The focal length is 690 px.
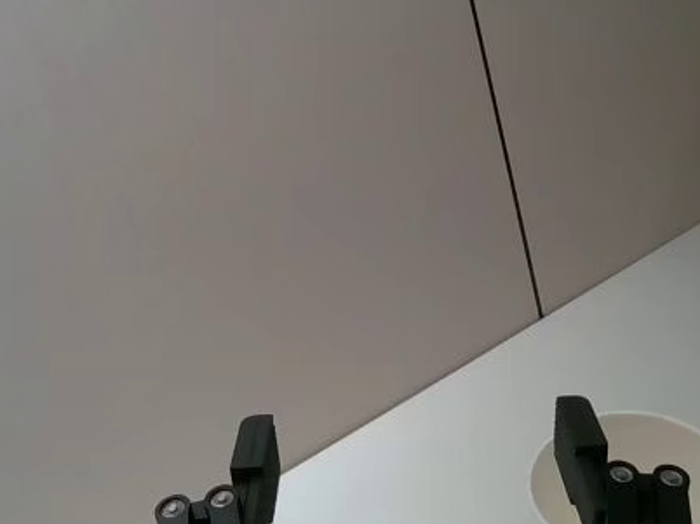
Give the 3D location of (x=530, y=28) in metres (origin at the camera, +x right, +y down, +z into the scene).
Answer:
(0.150, -0.194, 0.549)

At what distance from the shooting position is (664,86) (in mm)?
628

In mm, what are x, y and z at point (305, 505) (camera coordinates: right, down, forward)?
(-30, 170, 499)

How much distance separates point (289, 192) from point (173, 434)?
7.58 inches

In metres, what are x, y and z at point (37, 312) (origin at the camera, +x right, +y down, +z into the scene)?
(-0.197, 0.031, 0.447)

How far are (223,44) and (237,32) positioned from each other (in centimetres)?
1.3

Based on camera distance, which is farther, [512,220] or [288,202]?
[512,220]

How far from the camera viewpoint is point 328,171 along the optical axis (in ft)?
1.666

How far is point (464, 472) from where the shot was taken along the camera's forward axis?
0.485 metres

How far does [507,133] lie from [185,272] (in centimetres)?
28.5

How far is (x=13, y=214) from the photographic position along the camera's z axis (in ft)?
1.395

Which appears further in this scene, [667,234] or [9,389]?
[667,234]

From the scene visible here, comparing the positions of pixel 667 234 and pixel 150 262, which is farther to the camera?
pixel 667 234

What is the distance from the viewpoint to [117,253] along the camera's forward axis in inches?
18.07

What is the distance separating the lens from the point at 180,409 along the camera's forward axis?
1.664 ft

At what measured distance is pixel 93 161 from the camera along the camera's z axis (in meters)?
0.437

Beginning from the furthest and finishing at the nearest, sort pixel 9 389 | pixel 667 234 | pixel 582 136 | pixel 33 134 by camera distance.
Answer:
pixel 667 234 → pixel 582 136 → pixel 9 389 → pixel 33 134

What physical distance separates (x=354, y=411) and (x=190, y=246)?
7.76 inches

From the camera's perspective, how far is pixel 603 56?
1.931 feet

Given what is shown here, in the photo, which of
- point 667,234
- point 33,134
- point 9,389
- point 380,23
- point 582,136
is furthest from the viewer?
point 667,234

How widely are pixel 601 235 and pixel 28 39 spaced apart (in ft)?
1.656

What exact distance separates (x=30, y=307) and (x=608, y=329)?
1.461 ft

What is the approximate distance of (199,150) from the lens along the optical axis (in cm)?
46.4
